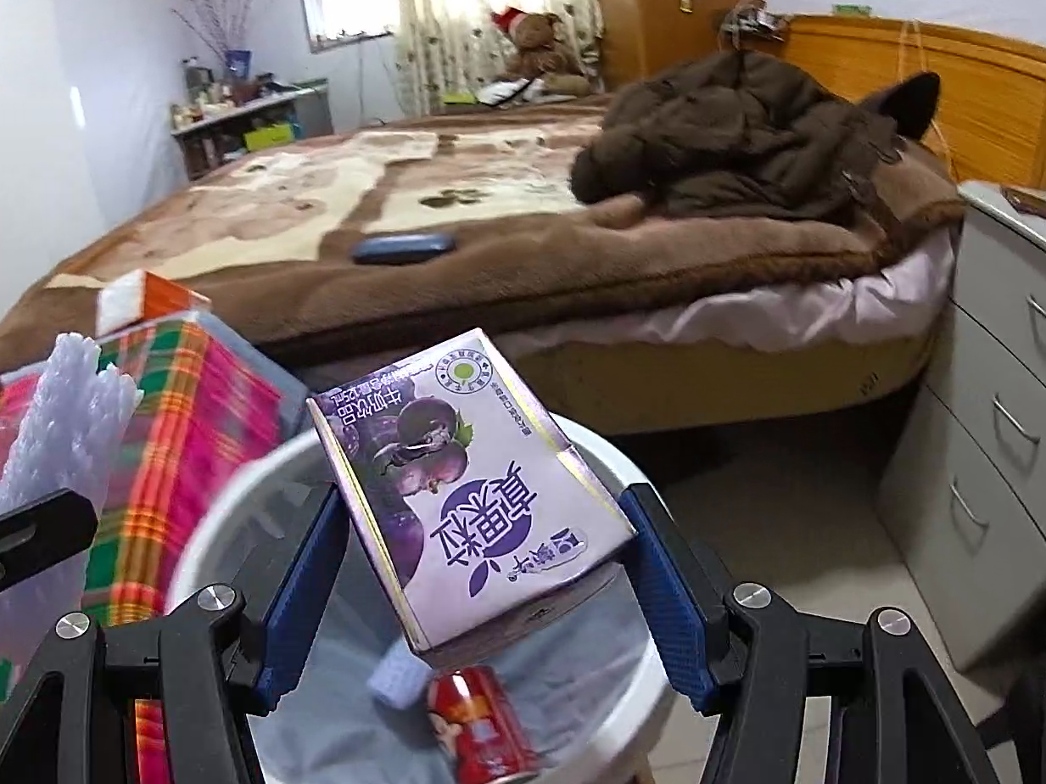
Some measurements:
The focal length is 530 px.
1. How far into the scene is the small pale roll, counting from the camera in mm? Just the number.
270
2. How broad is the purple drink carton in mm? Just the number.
49
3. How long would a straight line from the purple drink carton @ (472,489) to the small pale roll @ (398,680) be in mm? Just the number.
233
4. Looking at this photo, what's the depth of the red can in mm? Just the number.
246
